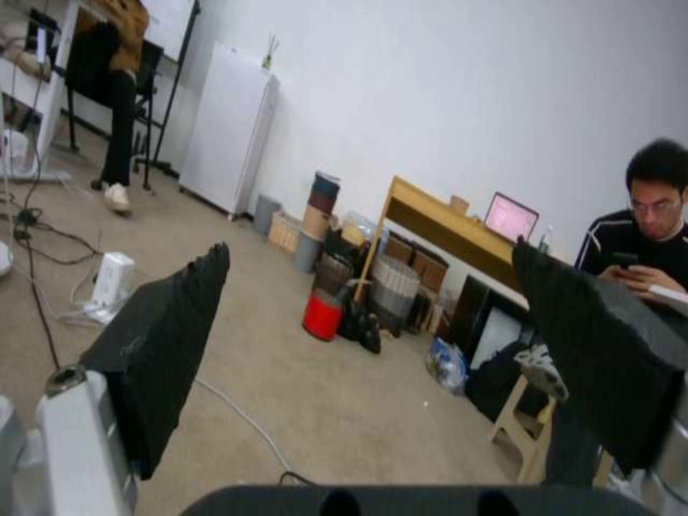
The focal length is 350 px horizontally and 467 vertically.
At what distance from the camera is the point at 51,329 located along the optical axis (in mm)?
966

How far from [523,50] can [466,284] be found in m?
1.686

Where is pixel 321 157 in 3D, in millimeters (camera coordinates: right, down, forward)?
(-229, -727, 3311)

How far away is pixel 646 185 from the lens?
1.331m

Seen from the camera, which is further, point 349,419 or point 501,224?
point 501,224

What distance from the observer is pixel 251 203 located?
340.4 cm

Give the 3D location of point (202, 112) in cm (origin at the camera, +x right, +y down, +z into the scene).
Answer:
(-122.6, -94.2, 297.1)

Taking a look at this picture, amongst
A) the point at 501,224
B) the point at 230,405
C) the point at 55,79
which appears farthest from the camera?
the point at 501,224

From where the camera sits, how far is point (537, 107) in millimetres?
3057

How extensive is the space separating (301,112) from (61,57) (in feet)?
6.257

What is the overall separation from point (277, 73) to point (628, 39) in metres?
3.030

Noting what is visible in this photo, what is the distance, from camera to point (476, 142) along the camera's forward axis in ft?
10.340

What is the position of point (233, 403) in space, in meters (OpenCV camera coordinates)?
(-0.348, 0.336, 1.076)

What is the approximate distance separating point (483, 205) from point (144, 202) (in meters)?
2.765

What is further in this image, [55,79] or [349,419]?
[55,79]

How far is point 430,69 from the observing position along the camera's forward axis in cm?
311.8

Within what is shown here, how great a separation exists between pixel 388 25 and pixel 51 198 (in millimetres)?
2673

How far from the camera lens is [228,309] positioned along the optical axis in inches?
63.06

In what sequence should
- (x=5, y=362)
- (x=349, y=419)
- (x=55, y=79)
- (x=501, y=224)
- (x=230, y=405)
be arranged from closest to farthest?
(x=5, y=362) → (x=230, y=405) → (x=349, y=419) → (x=55, y=79) → (x=501, y=224)

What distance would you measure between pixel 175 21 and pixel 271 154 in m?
1.140

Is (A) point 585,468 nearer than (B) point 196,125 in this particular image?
Yes

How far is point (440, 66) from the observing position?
3.106 m

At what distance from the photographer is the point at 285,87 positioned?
3248mm
